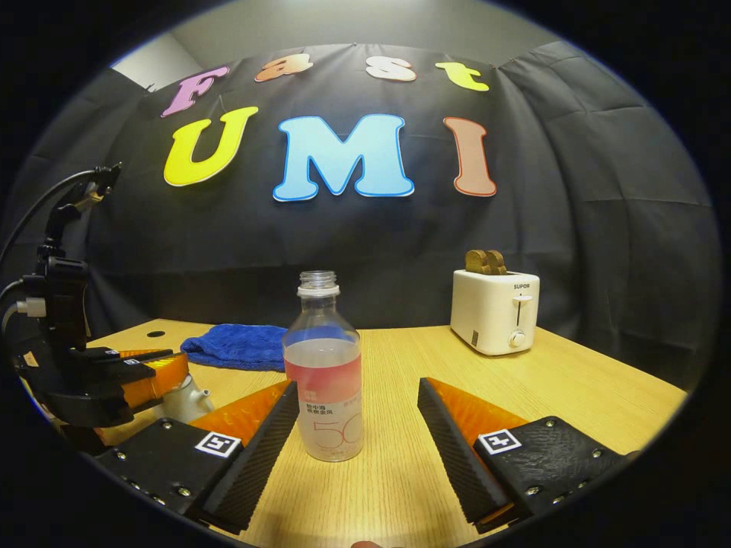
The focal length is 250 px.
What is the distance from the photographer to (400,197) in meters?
0.57

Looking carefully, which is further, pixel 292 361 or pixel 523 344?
pixel 523 344

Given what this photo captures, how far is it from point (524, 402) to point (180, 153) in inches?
42.83

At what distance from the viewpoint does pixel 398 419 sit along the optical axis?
236mm

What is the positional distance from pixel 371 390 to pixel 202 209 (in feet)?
2.18

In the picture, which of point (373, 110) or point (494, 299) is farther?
point (373, 110)

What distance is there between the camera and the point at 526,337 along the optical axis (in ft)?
1.16

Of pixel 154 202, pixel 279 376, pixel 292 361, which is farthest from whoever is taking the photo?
pixel 154 202

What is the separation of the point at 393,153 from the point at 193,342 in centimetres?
67.7

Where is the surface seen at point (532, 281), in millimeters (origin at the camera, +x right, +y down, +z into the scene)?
(282, 12, 341)

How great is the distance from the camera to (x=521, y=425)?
2.48 inches

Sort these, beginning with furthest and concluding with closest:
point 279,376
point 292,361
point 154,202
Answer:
point 154,202
point 279,376
point 292,361

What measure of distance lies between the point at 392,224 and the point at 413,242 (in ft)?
0.23

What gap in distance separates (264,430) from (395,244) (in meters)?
0.54

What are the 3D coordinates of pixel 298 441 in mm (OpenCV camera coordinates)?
(-70, 202, 193)

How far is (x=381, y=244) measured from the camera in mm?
579

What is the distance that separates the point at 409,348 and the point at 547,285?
48.2 centimetres

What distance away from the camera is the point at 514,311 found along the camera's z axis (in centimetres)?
34.8

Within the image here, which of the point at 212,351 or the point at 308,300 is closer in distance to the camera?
the point at 308,300

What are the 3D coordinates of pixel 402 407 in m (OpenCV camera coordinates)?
(0.048, 0.189, 0.261)

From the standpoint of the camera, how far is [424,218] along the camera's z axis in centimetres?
57.4

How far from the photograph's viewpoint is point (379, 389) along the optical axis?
31.1 cm

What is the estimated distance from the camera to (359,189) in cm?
56.5
